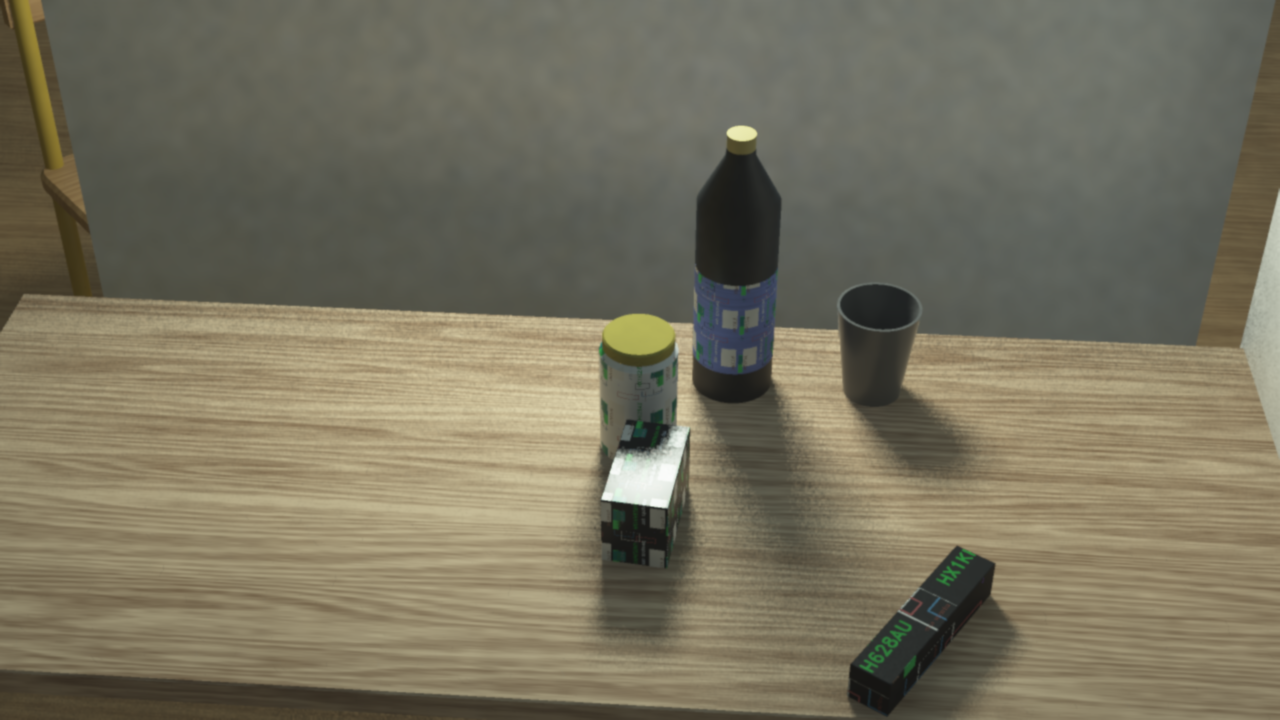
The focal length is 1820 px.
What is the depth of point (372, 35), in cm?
218.5
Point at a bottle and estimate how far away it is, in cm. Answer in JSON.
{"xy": [736, 275], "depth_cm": 188.4}
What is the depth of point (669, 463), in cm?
178.1
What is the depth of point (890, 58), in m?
2.153
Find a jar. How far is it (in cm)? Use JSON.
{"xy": [636, 375], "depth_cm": 182.0}
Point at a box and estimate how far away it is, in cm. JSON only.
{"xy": [645, 494], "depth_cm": 174.4}
